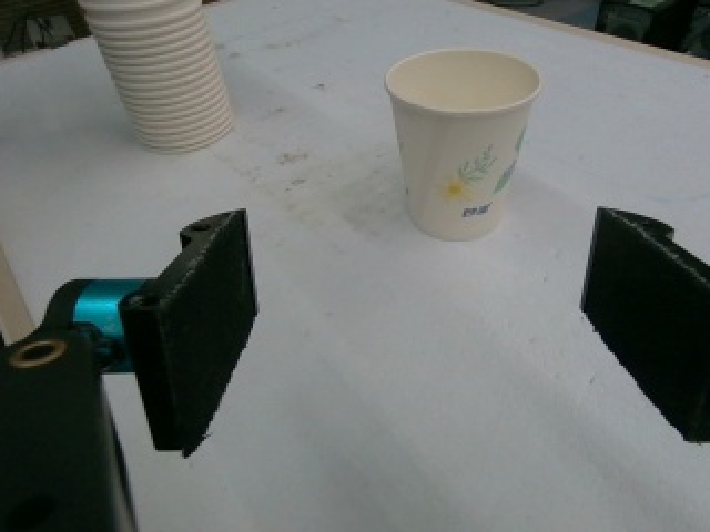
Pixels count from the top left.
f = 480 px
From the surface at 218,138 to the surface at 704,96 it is 15 in.
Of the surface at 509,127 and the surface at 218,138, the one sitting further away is the surface at 218,138.
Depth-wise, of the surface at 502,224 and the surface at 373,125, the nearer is the surface at 502,224.
